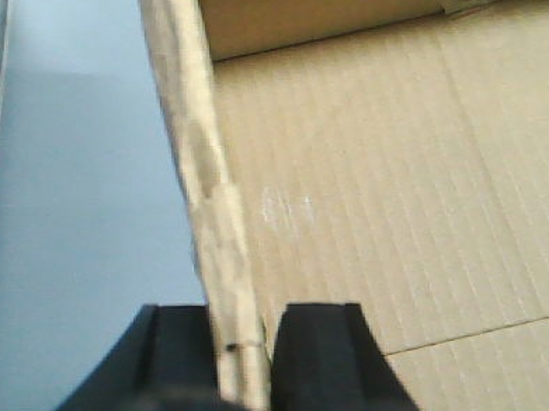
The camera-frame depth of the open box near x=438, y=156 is 0.314 m.
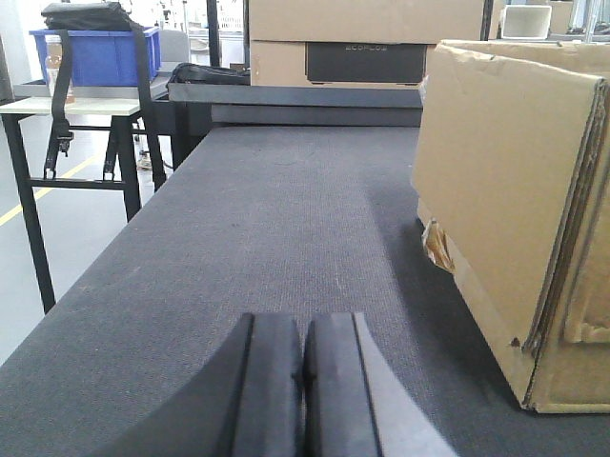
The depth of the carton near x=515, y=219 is 0.294 m.
